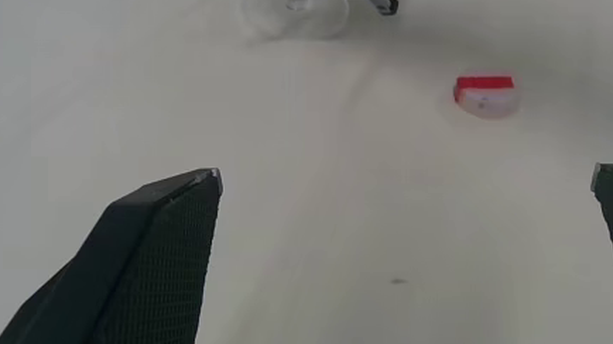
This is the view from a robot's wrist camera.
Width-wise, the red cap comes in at four centimetres.
